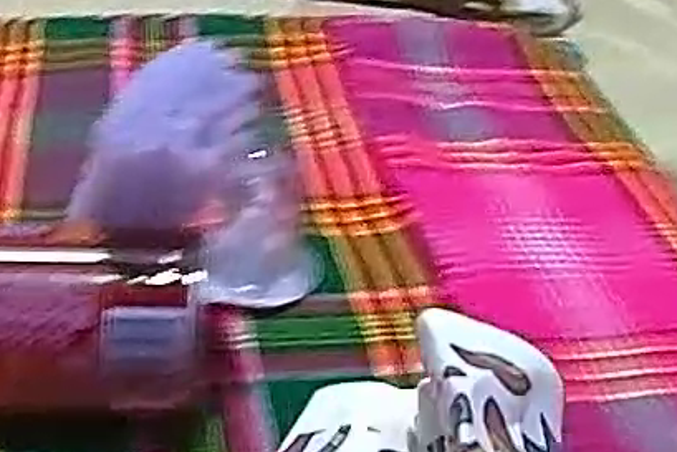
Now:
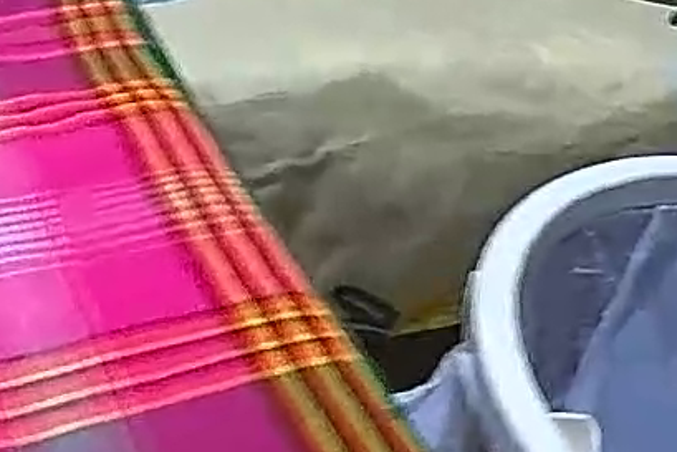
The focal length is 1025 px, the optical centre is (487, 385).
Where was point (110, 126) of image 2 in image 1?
[605, 176]
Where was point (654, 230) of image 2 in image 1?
out of view
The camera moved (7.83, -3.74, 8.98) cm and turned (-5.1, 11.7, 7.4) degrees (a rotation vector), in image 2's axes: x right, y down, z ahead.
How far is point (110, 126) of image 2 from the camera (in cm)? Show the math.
Same point in image 1: (605, 176)
Lens distortion: too large to triangulate
Depth ≈ 32.5 cm
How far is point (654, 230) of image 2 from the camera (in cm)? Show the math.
Same point in image 1: out of view, so can't triangulate
Depth ≈ 38.5 cm
